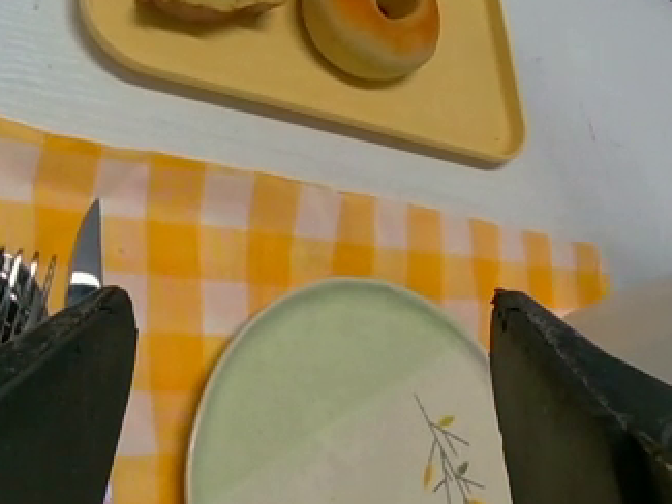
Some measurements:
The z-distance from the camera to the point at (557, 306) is 51.9 cm.
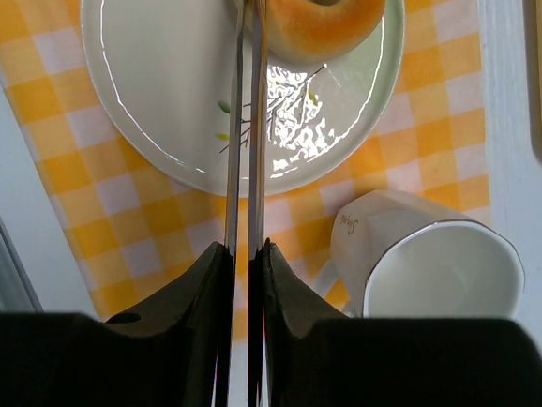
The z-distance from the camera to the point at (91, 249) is 27.3 cm.
